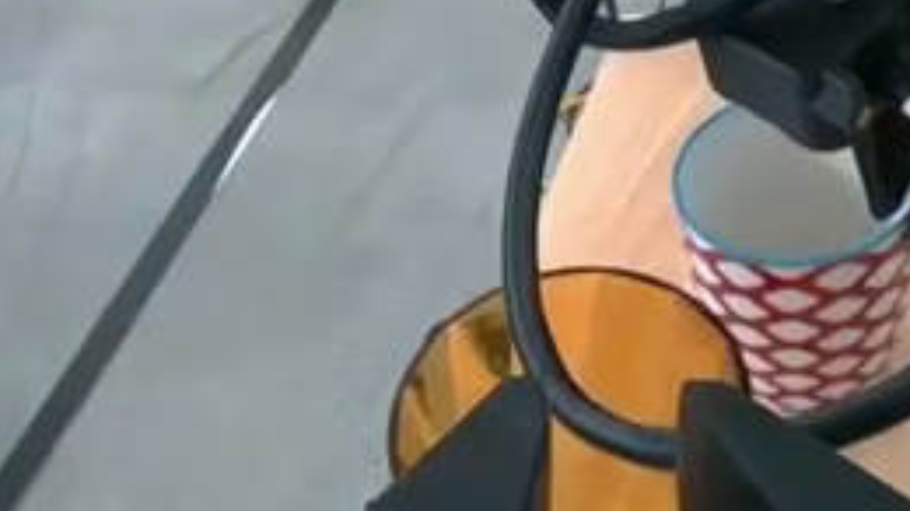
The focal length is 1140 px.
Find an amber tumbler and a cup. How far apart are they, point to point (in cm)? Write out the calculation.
Amber tumbler: at (645, 344), depth ~ 30.7 cm
Cup: at (799, 264), depth ~ 36.6 cm
Offset in the image plane ~ 6.0 cm
Depth offset = 36.6 - 30.7 = 5.9 cm
Distance = sqrt(offset in the image plane**2 + depth offset**2) = sqrt(6.0**2 + 5.9**2) = 8.4 cm
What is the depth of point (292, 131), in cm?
228.3
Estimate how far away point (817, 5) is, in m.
0.261
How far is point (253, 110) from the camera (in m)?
2.366
